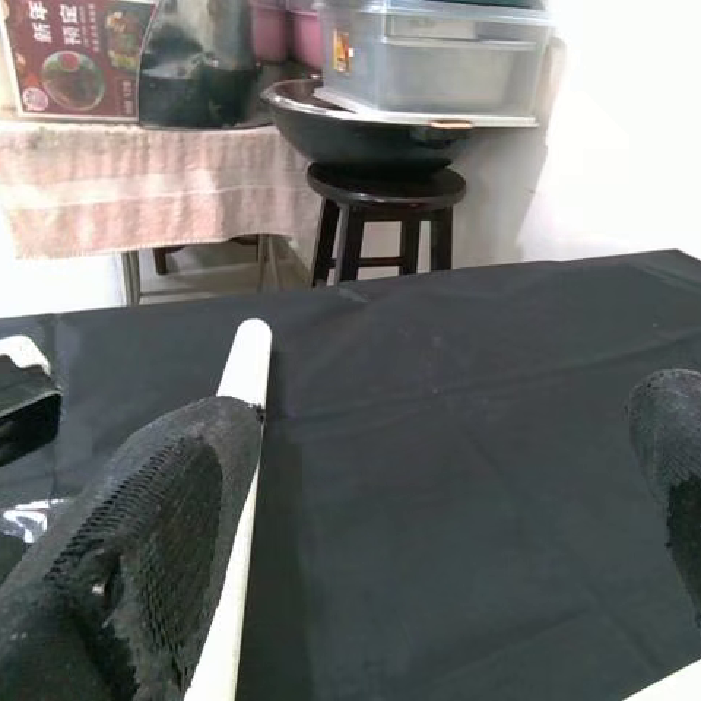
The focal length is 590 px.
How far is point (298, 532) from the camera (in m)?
0.32
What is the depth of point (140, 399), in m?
0.40
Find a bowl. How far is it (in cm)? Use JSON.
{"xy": [329, 135], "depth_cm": 82.3}
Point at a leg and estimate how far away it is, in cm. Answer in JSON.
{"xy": [329, 208], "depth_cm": 89.8}
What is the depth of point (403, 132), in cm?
80.9
